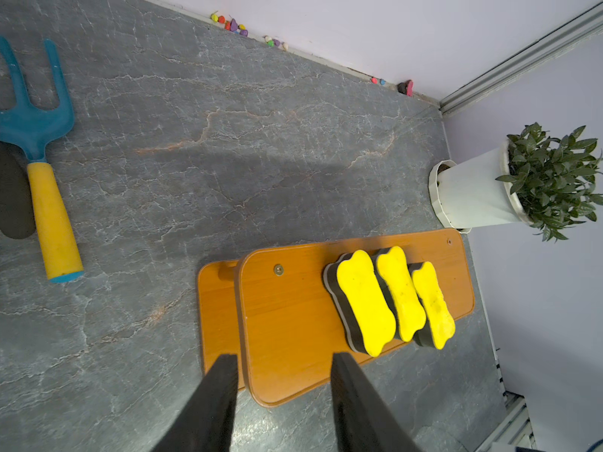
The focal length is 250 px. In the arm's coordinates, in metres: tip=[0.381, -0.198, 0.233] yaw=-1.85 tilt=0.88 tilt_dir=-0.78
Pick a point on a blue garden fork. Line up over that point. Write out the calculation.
Blue garden fork: at (33, 129)
Where the gripper would land: (179, 323)
Gap right in the picture: about -0.147 m
Gap up in the picture: about 0.164 m
Picture right, in the arm's axes = (cos(yaw), sin(yaw)) = (cos(-1.85), sin(-1.85)) = (-0.276, -0.961)
Picture up, in the arm's axes = (-sin(yaw), cos(yaw)) = (0.961, -0.276)
Move = gap right * picture right + gap up * picture up = -0.147 * (-0.276, -0.961) + 0.164 * (0.961, -0.276) = (0.198, 0.096) m
Target = tip + move = (0.381, -0.198) + (0.198, 0.096) = (0.579, -0.102) m
Length of the move = sqrt(0.198^2 + 0.096^2) = 0.220 m
Lined up to begin with (within 0.02 m)? 0.220 >= 0.02, so no
